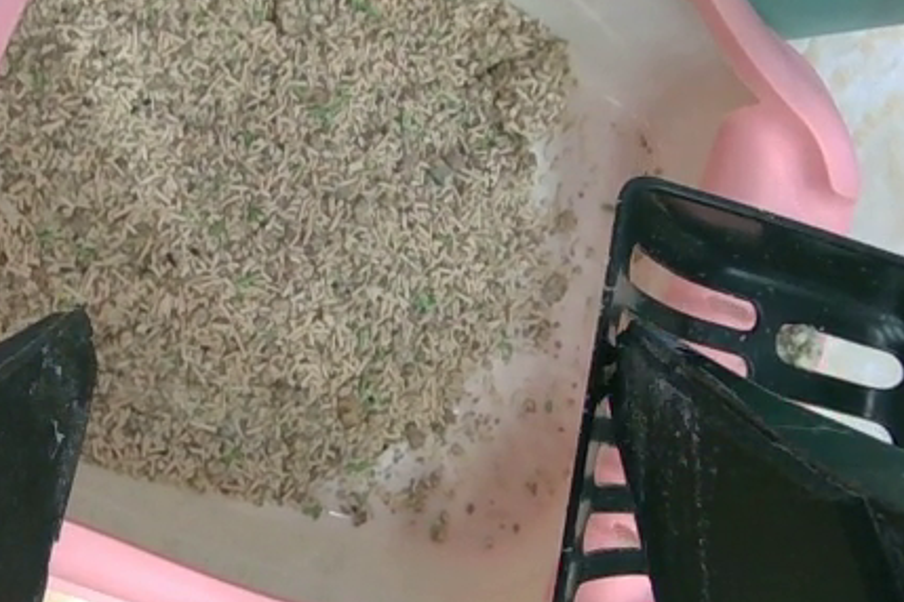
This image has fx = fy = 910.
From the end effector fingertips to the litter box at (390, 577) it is twenty-eight centimetres.
